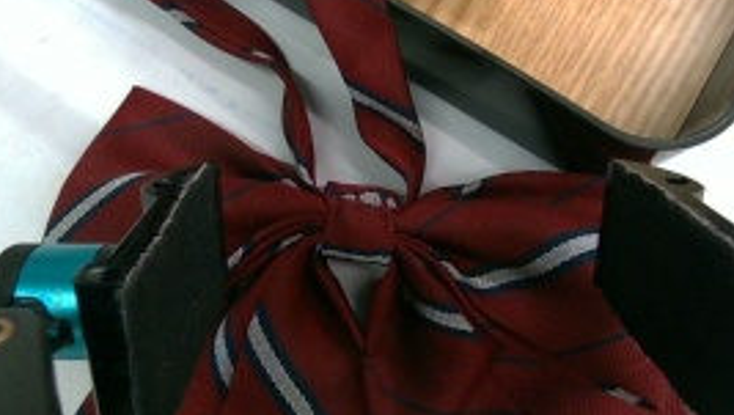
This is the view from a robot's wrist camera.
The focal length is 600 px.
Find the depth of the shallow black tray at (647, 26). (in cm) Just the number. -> 13.9
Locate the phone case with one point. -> not in view
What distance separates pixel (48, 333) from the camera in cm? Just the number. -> 6.1
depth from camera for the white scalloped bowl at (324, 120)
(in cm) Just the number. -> no white scalloped bowl in this image
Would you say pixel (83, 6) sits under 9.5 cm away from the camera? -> no
